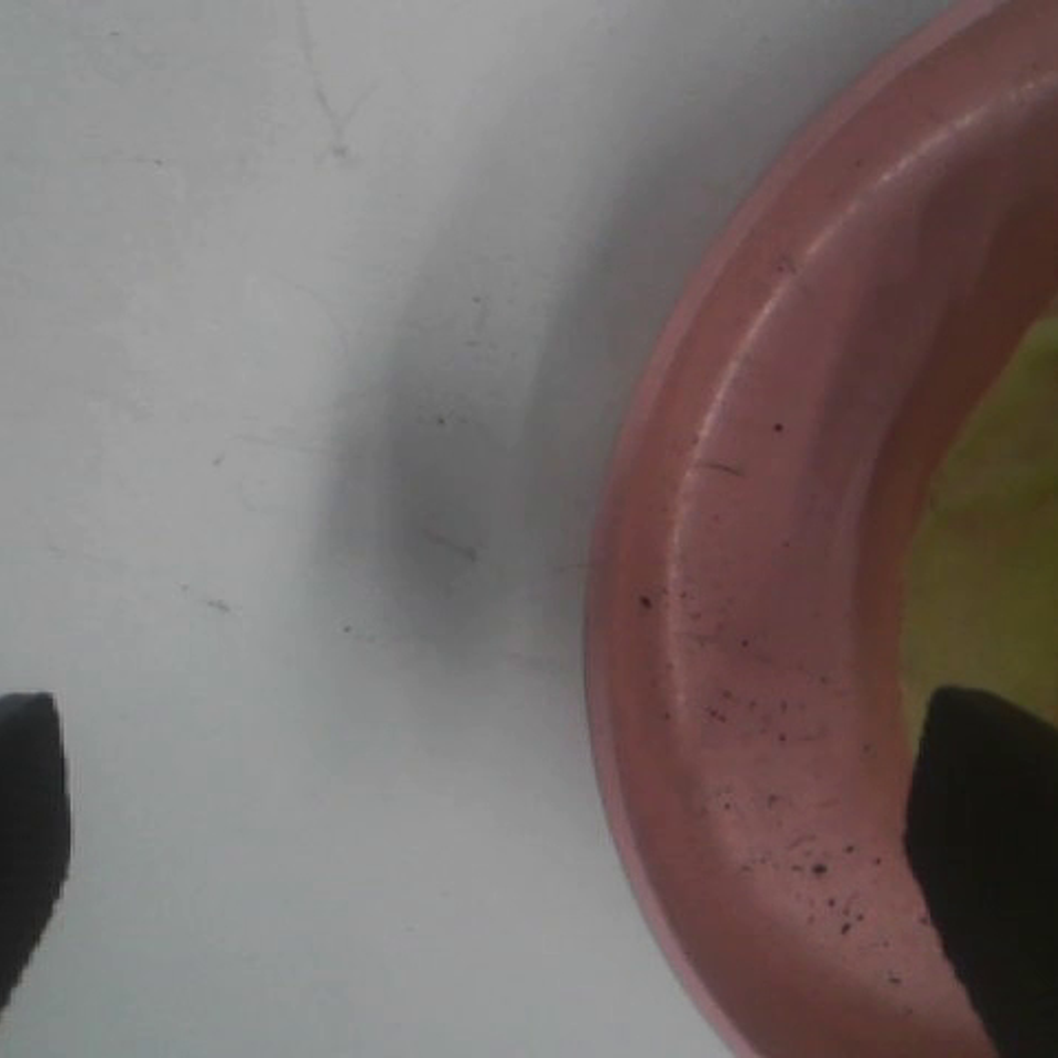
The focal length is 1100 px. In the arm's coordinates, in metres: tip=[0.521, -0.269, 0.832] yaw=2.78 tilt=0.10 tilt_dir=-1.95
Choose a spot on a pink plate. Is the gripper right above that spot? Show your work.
Pink plate: pixel (757, 660)
Where the gripper would land: (479, 552)
Gap right in the image: about 0.048 m
Gap up in the image: about -0.017 m
Image right, in the arm's axes = (cos(yaw), sin(yaw)) = (cos(2.78), sin(2.78)) = (-0.935, 0.354)
Image up, in the arm's axes = (-sin(yaw), cos(yaw)) = (-0.354, -0.935)
Move = gap right * image right + gap up * image up = 0.048 * (-0.935, 0.354) + (-0.017) * (-0.354, -0.935) = (-0.039, 0.033) m
Target = tip + move = (0.521, -0.269) + (-0.039, 0.033) = (0.482, -0.236) m
Length of the move = sqrt((-0.039)^2 + 0.033^2) = 0.051 m
Lined up (within 0.02 m)? 0.051 >= 0.02, so no
